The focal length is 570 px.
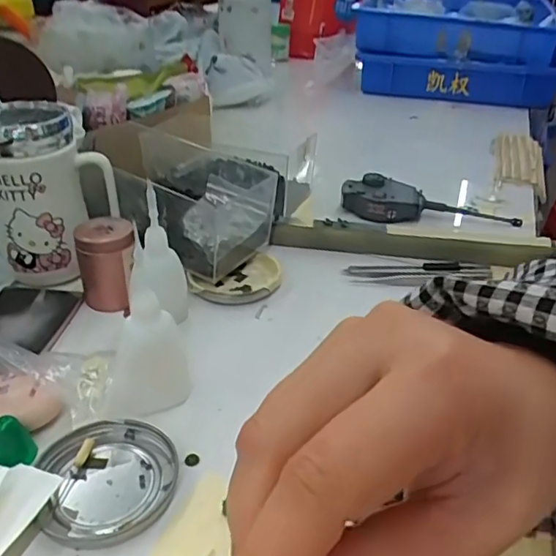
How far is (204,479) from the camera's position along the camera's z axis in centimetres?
32.6

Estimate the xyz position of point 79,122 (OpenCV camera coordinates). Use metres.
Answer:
(-0.200, -0.156, 0.574)

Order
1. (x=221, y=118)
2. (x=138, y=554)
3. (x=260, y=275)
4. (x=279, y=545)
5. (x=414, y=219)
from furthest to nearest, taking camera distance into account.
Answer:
(x=221, y=118) → (x=414, y=219) → (x=260, y=275) → (x=138, y=554) → (x=279, y=545)

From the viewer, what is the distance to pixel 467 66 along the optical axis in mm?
995

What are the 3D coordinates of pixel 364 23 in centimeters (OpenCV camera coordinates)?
(16.6, -48.7, 109.0)

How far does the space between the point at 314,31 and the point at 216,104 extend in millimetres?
416

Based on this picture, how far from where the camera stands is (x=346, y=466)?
0.125 m

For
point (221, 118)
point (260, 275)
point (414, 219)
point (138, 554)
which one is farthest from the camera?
point (221, 118)

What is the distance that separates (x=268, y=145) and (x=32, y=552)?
87.2cm

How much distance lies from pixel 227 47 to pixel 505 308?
3.357 ft

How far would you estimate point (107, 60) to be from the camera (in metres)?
0.762

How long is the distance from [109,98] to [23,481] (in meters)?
0.440

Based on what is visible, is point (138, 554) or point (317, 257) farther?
point (317, 257)

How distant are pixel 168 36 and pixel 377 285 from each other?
0.689 m

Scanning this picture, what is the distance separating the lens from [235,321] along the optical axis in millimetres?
463

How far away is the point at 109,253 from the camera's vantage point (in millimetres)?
434

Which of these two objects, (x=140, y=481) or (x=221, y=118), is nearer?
(x=140, y=481)

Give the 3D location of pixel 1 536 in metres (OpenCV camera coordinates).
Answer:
(-0.131, 0.123, 0.271)

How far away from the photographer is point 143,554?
0.285m

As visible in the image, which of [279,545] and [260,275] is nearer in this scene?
[279,545]

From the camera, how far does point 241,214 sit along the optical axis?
0.523 meters

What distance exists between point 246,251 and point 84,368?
0.205m

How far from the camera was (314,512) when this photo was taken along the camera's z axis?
0.123 metres
